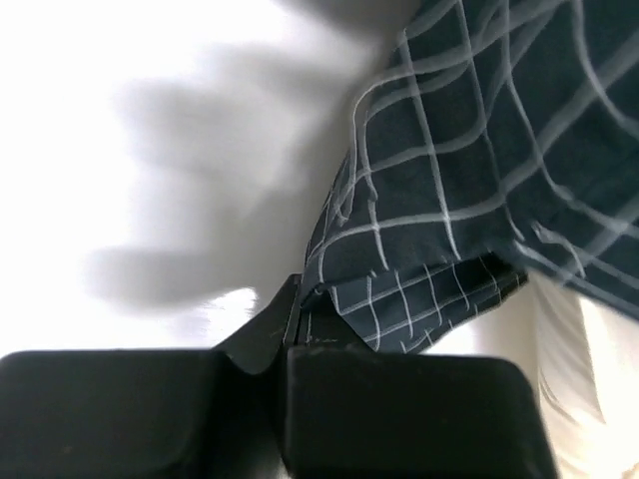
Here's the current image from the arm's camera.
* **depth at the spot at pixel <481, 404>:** 31 mm
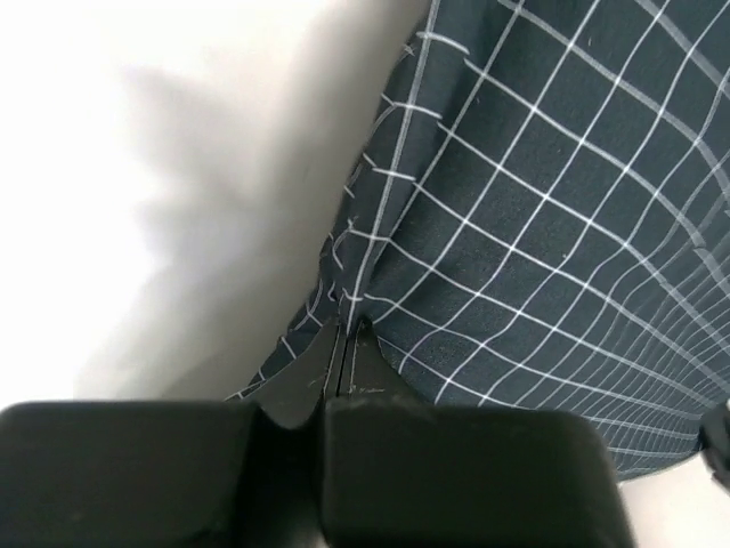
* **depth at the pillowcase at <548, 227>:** 197 mm
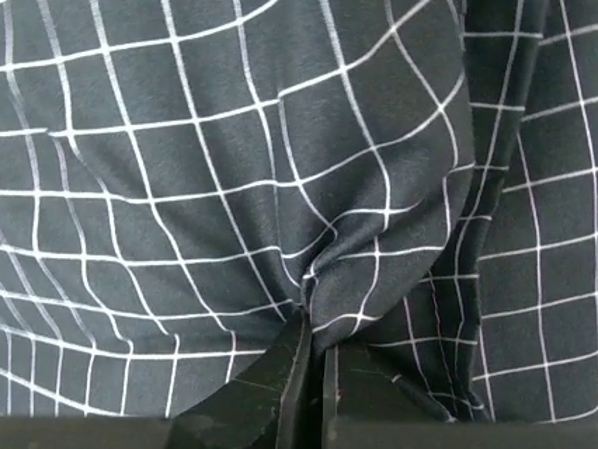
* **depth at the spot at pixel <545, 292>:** 150 mm
